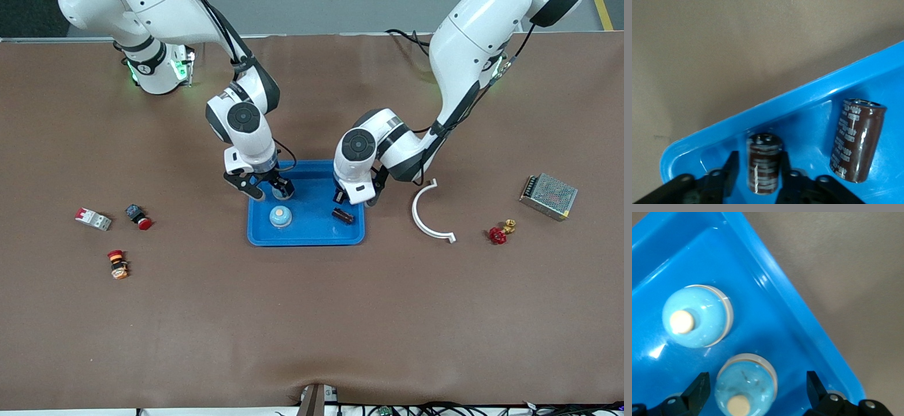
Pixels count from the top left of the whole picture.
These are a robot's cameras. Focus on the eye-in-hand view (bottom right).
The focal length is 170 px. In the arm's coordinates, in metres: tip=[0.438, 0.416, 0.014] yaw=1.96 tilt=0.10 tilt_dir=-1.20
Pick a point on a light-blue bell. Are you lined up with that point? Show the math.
Light-blue bell: pixel (746, 384)
Spot straight below the gripper: (758, 374)
Error right in the picture ≈ -0.008 m
Error up in the picture ≈ 0.001 m
Picture right, in the arm's axes = (cos(yaw), sin(yaw)) = (cos(1.96), sin(1.96)) = (-0.379, 0.925)
Picture up, in the arm's axes = (-sin(yaw), cos(yaw)) = (-0.925, -0.379)
Move = error right * picture right + error up * picture up = -0.008 * (-0.379, 0.925) + 0.001 * (-0.925, -0.379) = (0.002, -0.008) m
Goal = tip + move = (0.438, 0.416) + (0.002, -0.008) = (0.440, 0.408) m
Distance to move = sqrt(0.002^2 + (-0.008)^2) = 0.008 m
Lined up (within 0.02 m)? 0.008 < 0.02, so yes
